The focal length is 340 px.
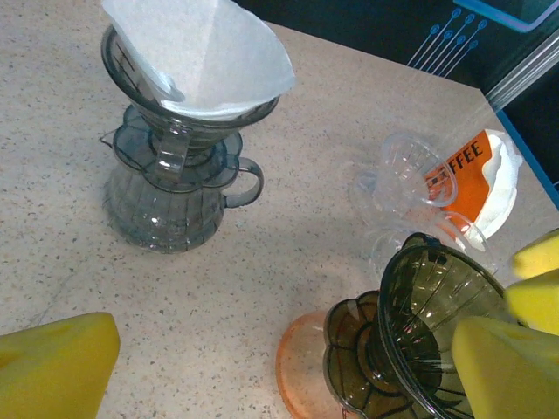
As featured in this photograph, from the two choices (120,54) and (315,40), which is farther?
(315,40)

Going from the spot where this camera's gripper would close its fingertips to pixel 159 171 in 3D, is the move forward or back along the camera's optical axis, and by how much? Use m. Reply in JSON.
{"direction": "forward", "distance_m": 0.089}

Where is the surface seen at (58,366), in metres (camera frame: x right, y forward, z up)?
(-0.047, 0.071, -0.033)

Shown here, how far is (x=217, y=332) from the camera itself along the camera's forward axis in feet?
0.963

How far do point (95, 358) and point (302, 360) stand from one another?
0.254 metres

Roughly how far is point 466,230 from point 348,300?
0.994 ft

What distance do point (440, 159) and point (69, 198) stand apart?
0.413 metres

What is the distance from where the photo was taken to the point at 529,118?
0.773 metres

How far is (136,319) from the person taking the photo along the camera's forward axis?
0.901 feet

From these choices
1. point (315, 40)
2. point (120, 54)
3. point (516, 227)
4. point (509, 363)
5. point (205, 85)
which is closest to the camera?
point (509, 363)

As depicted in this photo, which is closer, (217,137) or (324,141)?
(217,137)

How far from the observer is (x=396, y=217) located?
454 millimetres

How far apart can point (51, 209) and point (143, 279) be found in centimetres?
10.2

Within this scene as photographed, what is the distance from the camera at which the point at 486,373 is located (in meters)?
0.079

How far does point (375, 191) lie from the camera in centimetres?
45.2

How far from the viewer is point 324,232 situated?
39.8 centimetres

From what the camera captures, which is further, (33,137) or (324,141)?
(324,141)

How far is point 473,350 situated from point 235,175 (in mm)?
207

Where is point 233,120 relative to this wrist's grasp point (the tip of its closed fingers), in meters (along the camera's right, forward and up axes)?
(-0.026, 0.094, 0.083)

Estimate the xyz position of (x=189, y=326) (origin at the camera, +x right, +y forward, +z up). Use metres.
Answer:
(-0.077, 0.287, -0.099)

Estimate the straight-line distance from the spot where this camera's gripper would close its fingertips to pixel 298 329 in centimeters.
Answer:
24.1

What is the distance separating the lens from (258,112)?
195 mm

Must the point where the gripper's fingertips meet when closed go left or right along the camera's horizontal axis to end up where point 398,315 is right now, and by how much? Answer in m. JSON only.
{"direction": "right", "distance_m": 0.080}

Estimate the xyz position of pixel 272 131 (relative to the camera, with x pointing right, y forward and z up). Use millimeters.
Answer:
(-10, 455, 104)

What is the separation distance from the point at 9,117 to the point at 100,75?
0.111 meters

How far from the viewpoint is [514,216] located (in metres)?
0.576

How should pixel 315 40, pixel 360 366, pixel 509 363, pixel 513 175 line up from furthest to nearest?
pixel 315 40
pixel 513 175
pixel 360 366
pixel 509 363
